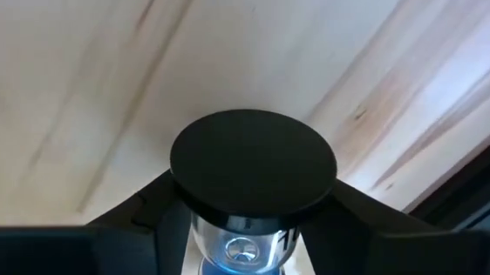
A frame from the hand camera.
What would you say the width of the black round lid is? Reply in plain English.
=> In reality, the black round lid is 47 millimeters wide.
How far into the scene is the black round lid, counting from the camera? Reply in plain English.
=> In this image, the depth of the black round lid is roughly 81 millimeters.
